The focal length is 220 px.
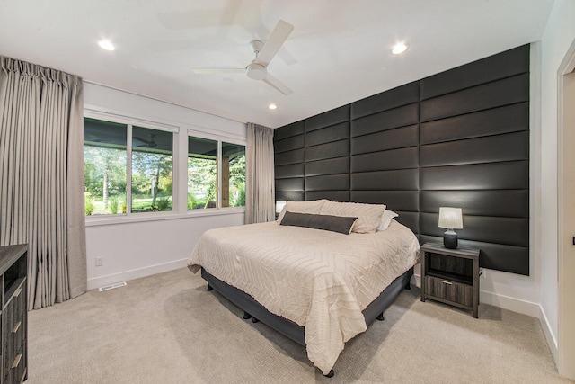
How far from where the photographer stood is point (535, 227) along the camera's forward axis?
2102 millimetres

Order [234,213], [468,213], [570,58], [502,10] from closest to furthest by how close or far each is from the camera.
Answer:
[570,58], [502,10], [468,213], [234,213]

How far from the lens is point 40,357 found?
1.63 meters

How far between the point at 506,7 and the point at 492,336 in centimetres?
262

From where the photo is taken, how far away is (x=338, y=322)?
1377 mm

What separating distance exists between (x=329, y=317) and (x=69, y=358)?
75.9 inches

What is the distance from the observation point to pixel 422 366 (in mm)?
1530

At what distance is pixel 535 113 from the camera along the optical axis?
212 centimetres

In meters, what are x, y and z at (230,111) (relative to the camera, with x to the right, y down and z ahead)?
(-1.00, -1.40, 3.90)

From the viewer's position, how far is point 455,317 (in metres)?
2.12

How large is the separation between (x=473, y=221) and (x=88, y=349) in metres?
3.73

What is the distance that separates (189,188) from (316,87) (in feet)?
8.63

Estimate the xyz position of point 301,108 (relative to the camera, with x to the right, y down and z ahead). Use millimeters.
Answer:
(235, -1411, 3754)

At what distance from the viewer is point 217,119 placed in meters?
4.06

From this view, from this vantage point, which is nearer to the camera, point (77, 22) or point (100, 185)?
point (77, 22)

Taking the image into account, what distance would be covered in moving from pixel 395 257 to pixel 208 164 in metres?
3.40

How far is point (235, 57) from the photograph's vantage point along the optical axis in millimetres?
2301

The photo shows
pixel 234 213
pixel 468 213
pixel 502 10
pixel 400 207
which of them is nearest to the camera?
pixel 502 10

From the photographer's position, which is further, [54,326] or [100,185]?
[100,185]

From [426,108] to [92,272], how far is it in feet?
15.2

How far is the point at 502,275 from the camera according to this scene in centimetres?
229

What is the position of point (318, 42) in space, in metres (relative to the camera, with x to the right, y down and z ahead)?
(0.29, -1.40, 2.09)

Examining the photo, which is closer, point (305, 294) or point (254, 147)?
point (305, 294)
